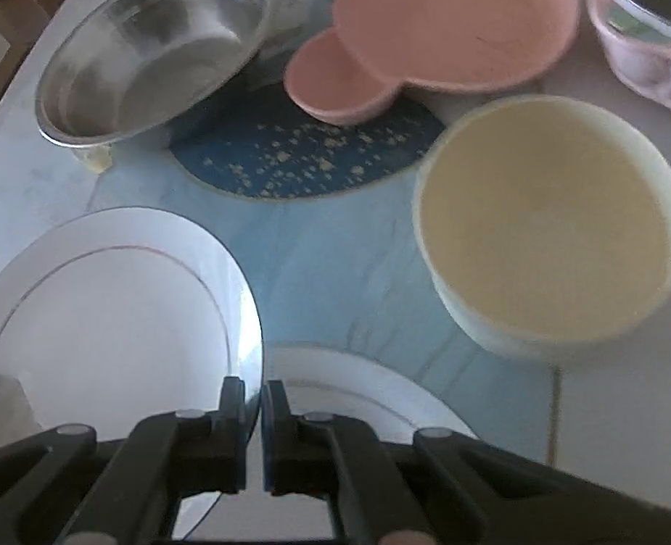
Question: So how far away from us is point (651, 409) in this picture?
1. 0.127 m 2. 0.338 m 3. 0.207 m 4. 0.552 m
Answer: 3

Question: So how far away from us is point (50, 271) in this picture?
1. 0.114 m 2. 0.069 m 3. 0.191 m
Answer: 3

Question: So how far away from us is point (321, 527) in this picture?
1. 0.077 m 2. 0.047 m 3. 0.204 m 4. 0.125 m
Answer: 3

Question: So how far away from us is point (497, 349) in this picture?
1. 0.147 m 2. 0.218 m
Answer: 2

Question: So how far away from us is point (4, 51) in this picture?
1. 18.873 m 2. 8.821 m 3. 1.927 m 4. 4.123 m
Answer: 3

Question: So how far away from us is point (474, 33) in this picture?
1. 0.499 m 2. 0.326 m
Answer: 2

